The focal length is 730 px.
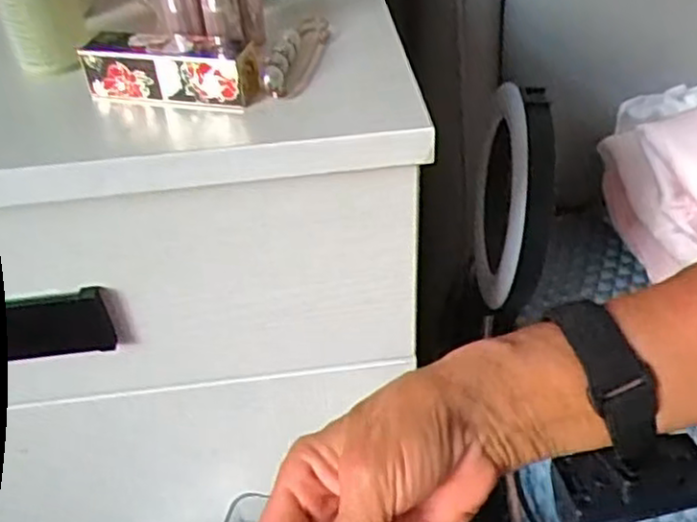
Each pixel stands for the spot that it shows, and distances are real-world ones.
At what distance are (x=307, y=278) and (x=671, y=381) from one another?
17.2 cm

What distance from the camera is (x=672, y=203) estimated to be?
57.9 cm

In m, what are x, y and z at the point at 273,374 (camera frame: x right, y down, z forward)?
(-0.042, 0.063, 0.404)

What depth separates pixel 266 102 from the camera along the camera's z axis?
32.0 centimetres

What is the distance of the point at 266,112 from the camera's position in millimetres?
318

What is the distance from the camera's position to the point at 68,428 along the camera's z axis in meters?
0.418

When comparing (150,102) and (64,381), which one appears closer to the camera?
(150,102)

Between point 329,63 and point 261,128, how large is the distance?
61 mm

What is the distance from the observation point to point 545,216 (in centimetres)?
72.7

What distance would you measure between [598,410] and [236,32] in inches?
9.28

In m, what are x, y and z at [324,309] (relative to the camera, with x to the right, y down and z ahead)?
(-0.013, 0.025, 0.378)

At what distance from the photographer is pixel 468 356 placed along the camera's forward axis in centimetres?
31.1

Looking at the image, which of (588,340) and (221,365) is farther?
(221,365)

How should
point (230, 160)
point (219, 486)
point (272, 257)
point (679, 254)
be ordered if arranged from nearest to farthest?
point (230, 160), point (272, 257), point (219, 486), point (679, 254)

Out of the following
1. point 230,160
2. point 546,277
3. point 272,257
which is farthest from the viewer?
point 546,277

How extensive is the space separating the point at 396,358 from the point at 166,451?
0.497 feet

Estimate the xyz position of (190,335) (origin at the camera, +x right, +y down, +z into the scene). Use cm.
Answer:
(-8.2, 3.9, 37.6)

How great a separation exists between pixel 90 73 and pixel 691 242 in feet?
1.515

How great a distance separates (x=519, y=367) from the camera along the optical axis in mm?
310

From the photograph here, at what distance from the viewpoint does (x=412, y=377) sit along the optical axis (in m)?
0.305

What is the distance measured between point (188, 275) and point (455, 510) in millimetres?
163

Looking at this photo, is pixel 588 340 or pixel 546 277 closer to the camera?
pixel 588 340

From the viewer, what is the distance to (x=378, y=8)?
38.7 centimetres
